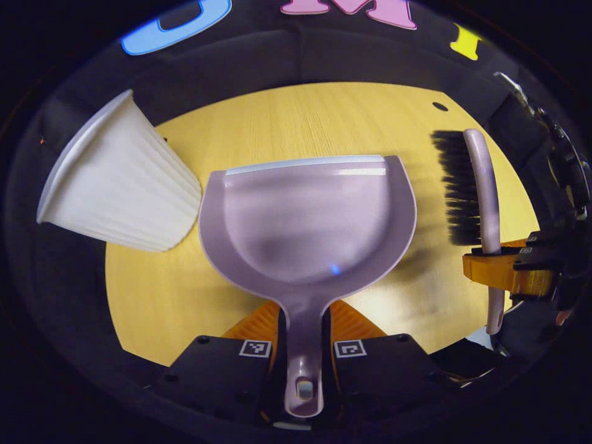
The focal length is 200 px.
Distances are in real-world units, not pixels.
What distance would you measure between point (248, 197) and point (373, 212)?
0.109 metres

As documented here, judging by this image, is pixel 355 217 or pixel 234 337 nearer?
pixel 234 337

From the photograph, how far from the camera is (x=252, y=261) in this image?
0.154 metres

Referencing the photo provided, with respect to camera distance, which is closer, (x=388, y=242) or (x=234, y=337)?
(x=234, y=337)

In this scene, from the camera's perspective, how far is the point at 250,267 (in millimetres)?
150

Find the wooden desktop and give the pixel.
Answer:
[303,117]

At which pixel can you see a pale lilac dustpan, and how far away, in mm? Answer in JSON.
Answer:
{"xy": [306, 216], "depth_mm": 161}

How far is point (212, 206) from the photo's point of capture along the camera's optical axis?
15.6 cm

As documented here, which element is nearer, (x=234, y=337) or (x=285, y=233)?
(x=234, y=337)

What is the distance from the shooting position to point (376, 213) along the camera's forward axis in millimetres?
154

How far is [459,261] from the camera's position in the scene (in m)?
0.155

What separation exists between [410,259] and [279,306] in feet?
0.448

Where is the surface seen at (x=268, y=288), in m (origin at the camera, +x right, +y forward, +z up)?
(-0.020, 0.131, -0.054)

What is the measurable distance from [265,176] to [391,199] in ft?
0.361

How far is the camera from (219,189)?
164 millimetres

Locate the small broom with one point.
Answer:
(478,185)

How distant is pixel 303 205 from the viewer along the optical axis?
16.3 cm

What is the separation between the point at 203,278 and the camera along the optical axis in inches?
7.31

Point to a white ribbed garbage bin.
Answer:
(118,179)

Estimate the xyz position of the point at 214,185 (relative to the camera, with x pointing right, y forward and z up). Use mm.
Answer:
(-73, 160, 36)

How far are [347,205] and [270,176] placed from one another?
71mm
